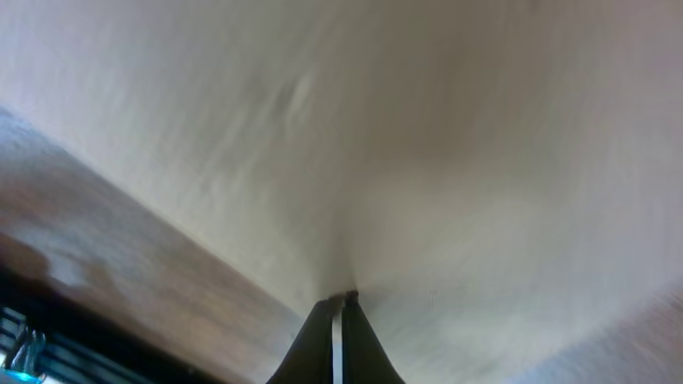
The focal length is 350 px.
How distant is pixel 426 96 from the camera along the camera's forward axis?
0.166 m

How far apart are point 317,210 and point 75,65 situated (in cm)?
15.6

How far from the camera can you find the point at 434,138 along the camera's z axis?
174 mm

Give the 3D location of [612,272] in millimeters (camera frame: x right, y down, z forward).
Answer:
(150, 45, 188)

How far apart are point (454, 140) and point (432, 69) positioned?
0.118ft

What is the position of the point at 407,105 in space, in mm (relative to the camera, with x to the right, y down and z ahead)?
(34, -42, 169)

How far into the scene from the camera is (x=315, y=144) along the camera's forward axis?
185 mm

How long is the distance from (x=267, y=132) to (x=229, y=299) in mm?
124

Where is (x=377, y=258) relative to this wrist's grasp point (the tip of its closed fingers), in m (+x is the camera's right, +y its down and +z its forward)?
(0.023, 0.005, 0.112)

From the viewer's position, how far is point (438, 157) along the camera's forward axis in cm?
17.7

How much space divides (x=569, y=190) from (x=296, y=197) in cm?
14.3

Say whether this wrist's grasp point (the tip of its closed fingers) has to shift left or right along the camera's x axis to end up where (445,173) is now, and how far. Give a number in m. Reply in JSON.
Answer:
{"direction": "right", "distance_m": 0.056}

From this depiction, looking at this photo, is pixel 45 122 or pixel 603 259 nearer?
pixel 603 259

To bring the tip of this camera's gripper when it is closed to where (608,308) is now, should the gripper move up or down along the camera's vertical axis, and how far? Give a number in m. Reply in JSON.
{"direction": "down", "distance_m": 0.033}

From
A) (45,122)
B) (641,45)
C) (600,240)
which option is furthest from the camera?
(45,122)

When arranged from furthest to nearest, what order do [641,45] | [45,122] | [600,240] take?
[45,122] → [600,240] → [641,45]

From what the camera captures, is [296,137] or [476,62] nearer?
[476,62]

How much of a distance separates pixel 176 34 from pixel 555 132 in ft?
0.631

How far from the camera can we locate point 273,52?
0.170m

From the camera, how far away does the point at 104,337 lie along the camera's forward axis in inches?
10.55

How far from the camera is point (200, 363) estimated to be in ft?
0.887

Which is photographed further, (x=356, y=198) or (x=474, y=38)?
(x=356, y=198)

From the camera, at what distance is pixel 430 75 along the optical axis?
6.39 inches

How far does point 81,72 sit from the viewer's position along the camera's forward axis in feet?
0.624

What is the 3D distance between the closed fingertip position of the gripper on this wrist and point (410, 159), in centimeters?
10.6

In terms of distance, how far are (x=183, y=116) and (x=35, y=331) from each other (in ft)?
0.692

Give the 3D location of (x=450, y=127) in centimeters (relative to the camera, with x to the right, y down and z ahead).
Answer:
(5.5, -3.1, 17.0)
